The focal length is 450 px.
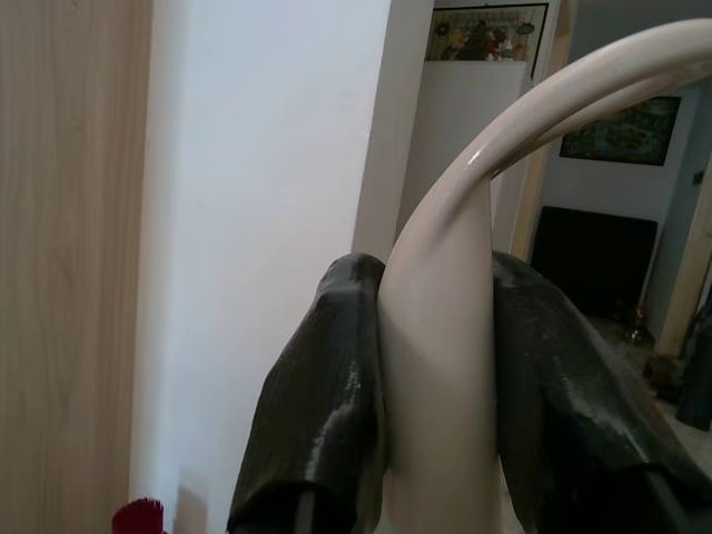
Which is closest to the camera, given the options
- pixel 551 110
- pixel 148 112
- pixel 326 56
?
pixel 551 110

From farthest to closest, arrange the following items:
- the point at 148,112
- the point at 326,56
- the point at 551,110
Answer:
1. the point at 148,112
2. the point at 326,56
3. the point at 551,110

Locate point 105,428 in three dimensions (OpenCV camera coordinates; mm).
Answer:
(-479, 324, 854)

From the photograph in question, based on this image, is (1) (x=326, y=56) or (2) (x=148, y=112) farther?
(2) (x=148, y=112)

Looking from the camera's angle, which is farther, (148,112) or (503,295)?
(148,112)

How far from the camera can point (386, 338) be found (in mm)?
72

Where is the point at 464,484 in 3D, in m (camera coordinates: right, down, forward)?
(0.017, 0.036, 0.071)

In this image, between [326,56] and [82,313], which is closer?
[326,56]

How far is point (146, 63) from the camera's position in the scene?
2.575ft

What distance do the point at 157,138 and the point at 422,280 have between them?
75.9 centimetres

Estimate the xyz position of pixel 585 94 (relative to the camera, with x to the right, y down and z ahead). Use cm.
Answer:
(3.1, -2.2, 6.0)

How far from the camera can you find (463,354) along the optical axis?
0.07 meters

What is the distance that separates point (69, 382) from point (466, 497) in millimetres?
882

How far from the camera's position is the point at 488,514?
0.07 meters

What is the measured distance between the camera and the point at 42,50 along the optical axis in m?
0.64

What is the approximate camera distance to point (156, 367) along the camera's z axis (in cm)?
78.9

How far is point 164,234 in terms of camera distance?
740mm

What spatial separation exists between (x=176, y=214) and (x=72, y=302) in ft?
0.76

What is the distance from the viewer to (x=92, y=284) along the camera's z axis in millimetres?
770

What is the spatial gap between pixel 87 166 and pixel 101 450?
53.7 centimetres

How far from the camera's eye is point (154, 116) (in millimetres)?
717

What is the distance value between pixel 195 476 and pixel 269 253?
443 mm

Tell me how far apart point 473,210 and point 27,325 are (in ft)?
2.67
